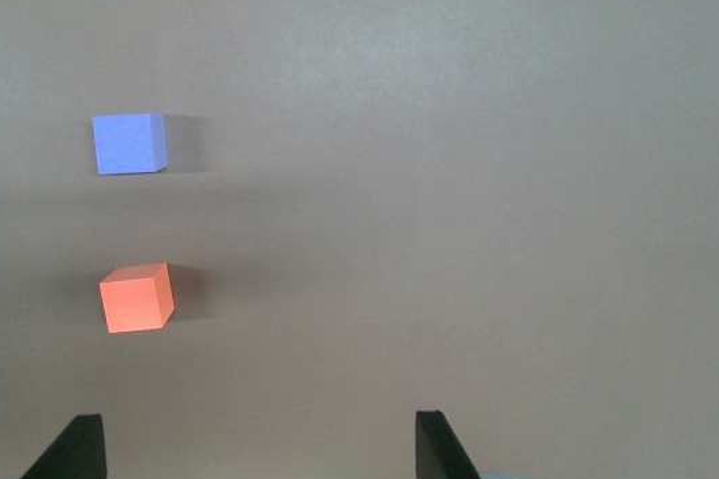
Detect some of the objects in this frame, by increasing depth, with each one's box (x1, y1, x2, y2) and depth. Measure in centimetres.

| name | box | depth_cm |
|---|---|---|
| blue cube | [93, 113, 168, 175] | 54.7 |
| orange cube | [100, 263, 175, 333] | 59.0 |

